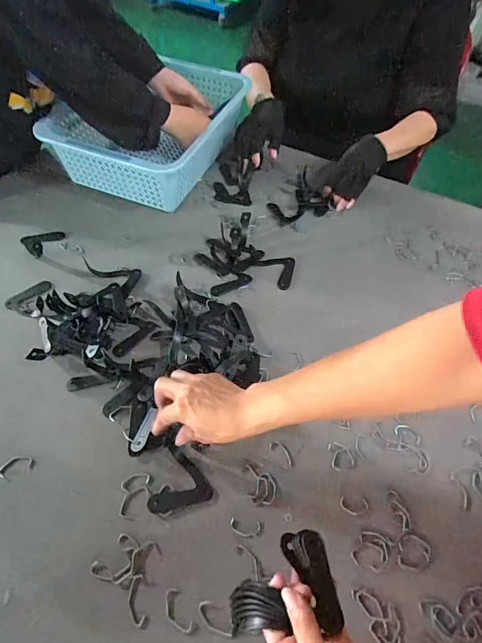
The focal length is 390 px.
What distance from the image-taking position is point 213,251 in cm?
68.7

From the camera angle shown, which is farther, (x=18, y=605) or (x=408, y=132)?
(x=408, y=132)

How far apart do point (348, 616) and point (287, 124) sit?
0.880m

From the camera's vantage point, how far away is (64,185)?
0.767 meters

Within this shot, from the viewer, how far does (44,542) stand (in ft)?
1.382

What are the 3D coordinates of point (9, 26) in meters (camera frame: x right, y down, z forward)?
(-0.354, -0.451, 0.586)

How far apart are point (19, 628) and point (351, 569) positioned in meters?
0.347

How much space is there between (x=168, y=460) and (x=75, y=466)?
0.384 feet

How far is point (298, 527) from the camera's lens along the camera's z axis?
0.441 m

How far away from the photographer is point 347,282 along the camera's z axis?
0.676m

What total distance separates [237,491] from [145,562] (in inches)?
4.90

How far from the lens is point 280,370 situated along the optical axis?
0.552 meters

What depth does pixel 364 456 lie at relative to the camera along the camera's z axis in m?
0.497

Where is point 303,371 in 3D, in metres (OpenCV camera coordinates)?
(0.057, 0.046, 0.354)

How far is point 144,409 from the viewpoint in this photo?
507 millimetres

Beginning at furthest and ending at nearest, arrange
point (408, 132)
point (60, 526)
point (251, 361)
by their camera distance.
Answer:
point (408, 132) → point (251, 361) → point (60, 526)

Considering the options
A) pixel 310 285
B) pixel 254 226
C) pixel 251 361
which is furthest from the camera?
pixel 254 226

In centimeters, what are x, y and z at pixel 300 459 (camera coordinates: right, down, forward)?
(7.5, 17.6, 48.8)

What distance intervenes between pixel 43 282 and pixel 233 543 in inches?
19.24

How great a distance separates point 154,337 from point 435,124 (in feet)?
2.632

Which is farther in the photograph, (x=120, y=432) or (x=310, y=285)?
(x=310, y=285)

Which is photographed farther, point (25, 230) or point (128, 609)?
point (25, 230)

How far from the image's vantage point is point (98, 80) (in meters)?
0.656
